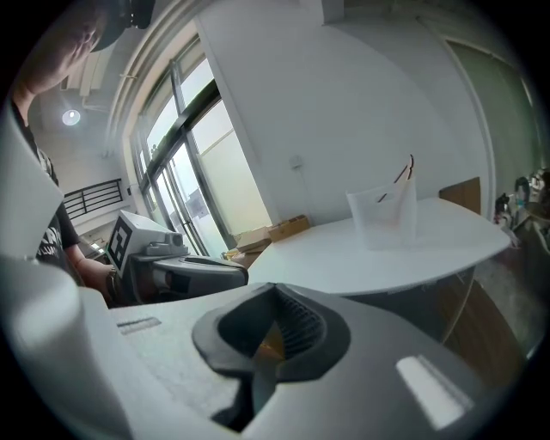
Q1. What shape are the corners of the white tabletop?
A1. The corners of the white tabletop are rounded.

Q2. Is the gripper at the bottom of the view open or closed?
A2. The gripper looks closed, with its dark fingers meeting at the tip.

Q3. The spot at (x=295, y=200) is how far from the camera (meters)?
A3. It's roughly 1.02 m from the lens.

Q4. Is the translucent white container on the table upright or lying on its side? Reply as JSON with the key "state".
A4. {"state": "upright"}

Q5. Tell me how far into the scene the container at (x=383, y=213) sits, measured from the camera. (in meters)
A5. About 0.37 m from the camera.

